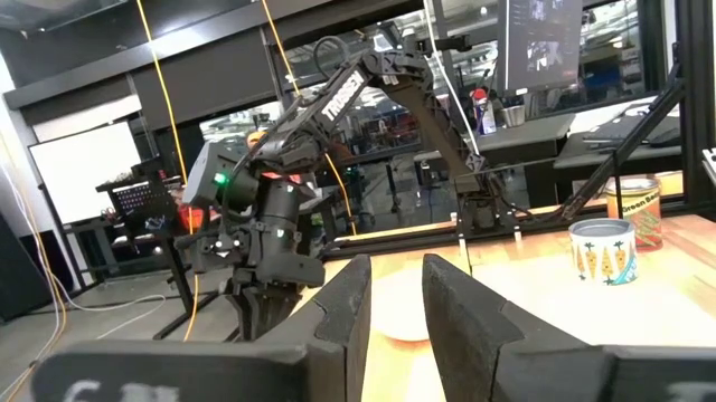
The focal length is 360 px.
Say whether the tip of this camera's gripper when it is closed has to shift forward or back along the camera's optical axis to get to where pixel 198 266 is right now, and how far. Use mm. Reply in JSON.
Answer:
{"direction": "forward", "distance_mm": 274}

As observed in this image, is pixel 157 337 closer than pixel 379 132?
Yes

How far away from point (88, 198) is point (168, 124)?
1.084 m

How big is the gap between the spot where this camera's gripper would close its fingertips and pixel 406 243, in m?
0.697

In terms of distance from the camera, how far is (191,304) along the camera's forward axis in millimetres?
2866

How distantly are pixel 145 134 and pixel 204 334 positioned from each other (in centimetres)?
214.7

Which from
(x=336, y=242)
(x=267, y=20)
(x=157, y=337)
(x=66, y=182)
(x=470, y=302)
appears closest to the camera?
(x=470, y=302)

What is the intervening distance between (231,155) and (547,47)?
1.086 metres

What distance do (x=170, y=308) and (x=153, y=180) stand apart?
1.617 metres

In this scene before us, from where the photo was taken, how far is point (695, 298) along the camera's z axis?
411mm

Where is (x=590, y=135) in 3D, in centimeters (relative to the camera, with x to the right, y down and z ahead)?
(74.4, -22.6, 116.8)

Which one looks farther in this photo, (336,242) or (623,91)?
(623,91)

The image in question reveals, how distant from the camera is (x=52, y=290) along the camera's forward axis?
374.7 cm

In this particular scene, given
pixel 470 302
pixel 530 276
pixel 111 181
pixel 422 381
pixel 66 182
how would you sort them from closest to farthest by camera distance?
pixel 470 302, pixel 422 381, pixel 530 276, pixel 111 181, pixel 66 182

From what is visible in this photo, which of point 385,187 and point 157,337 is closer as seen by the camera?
point 157,337

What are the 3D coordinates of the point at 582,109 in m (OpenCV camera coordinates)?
(2.118, -0.912, 3.441)

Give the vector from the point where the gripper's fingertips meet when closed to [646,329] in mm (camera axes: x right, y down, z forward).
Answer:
(242, 92, 208)

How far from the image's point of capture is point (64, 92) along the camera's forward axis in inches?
143.89

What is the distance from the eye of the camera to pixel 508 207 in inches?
29.14

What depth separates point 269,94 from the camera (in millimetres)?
3403

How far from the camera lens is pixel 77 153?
3.452 m

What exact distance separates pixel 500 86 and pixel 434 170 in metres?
0.340

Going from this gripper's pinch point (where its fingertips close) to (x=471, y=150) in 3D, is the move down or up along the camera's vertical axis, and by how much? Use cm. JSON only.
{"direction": "up", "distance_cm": 12.6}

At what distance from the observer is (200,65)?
11.248 feet

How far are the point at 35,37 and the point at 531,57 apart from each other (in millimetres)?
4761

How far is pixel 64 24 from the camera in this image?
356.8 centimetres

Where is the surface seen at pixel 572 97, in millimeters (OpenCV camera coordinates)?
(2032, -1035, 3460)
